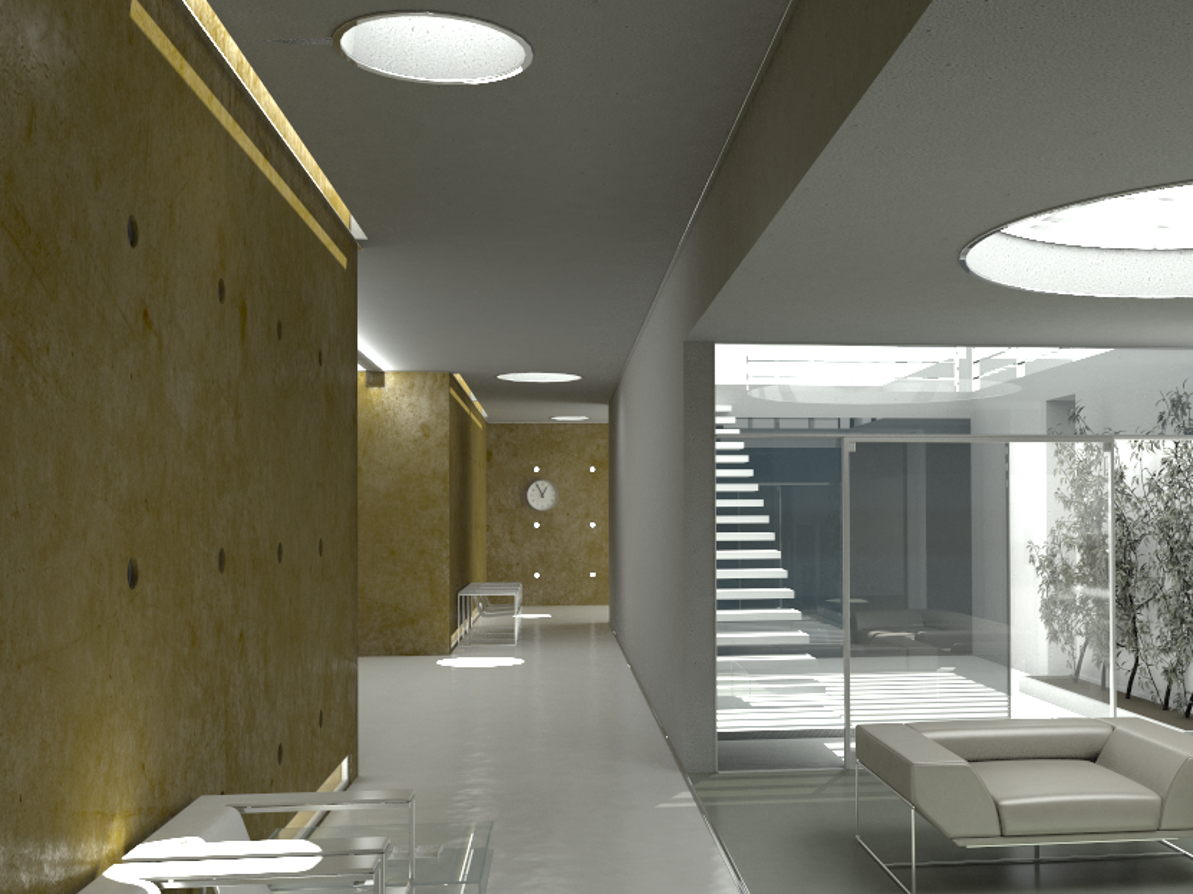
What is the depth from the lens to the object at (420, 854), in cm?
486.2
